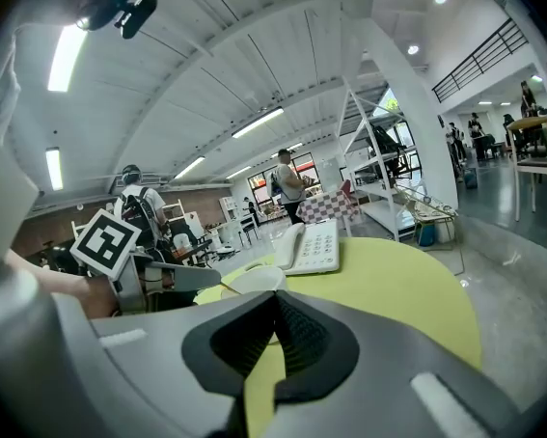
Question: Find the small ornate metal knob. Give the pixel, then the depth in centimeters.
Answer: The camera can't see the small ornate metal knob from here.

Question: Depth estimate for the surface at column 187, row 175, please. In centimeters, please. Tell me briefly.
Answer: I'd say 388 centimetres.

Question: Can you see the cup? Write 1 for yes and 0 for no.
Answer: 1

Question: What depth would a depth sensor at the camera report for the surface at column 158, row 143 in centimeters? Tell me briefly.
Answer: About 223 centimetres from the camera.

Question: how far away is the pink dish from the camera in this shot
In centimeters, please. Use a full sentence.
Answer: I'd need a view that shows the pink dish, and this one doesn't.

